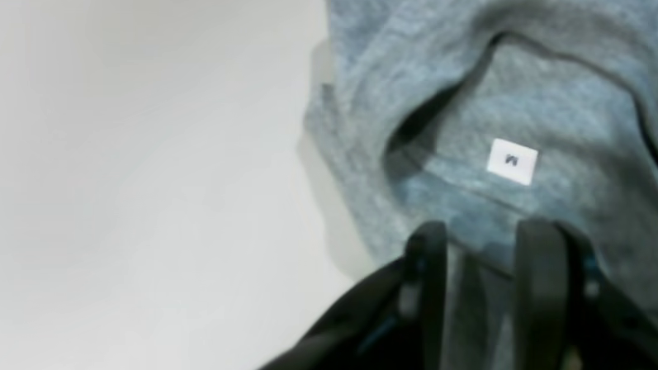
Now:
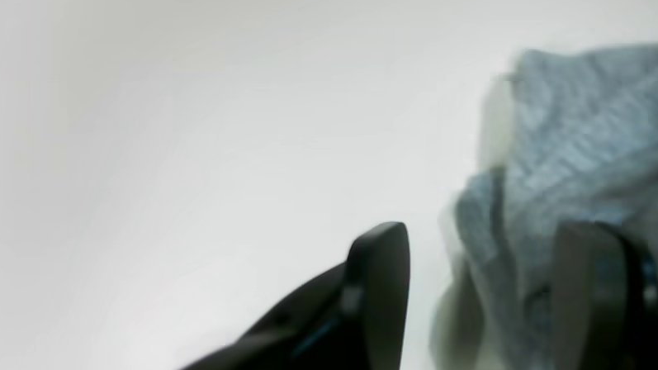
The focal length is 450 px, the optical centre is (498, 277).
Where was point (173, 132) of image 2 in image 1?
[25, 68]
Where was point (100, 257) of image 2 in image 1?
out of view
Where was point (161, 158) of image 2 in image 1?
[12, 93]
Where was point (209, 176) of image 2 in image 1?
[63, 109]
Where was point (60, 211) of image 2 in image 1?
out of view
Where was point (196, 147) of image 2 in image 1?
[48, 81]
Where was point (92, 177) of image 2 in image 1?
out of view
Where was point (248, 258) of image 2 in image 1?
[108, 187]
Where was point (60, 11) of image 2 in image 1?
out of view
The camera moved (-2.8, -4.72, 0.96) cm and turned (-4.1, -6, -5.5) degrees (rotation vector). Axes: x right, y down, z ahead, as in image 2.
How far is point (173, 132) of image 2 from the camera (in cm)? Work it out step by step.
Match in image 1: (25, 68)
Lens distortion: too large to triangulate
Estimated depth: about 14.6 cm
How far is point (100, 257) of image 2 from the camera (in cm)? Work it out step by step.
Match in image 1: out of view, so can't triangulate
Estimated depth: about 14.3 cm
